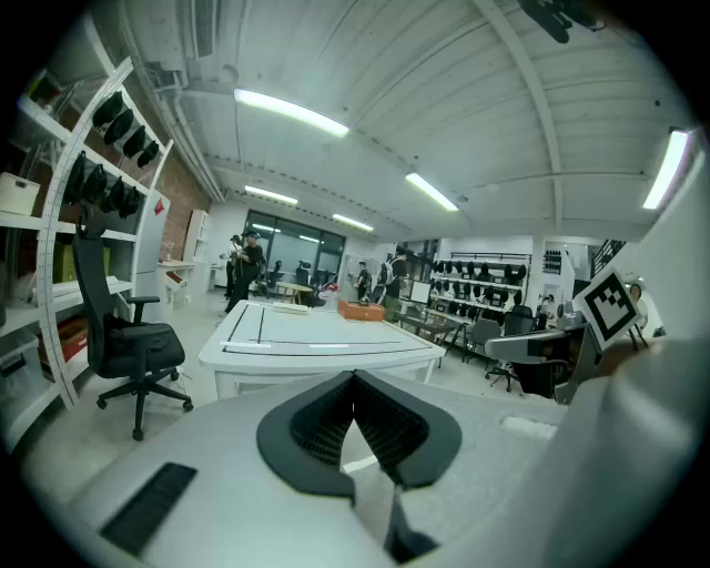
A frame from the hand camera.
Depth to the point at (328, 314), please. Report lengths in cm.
90.0 cm.
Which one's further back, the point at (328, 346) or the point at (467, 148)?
The point at (467, 148).
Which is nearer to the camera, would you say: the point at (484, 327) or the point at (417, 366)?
The point at (417, 366).
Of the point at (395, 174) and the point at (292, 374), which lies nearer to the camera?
The point at (292, 374).
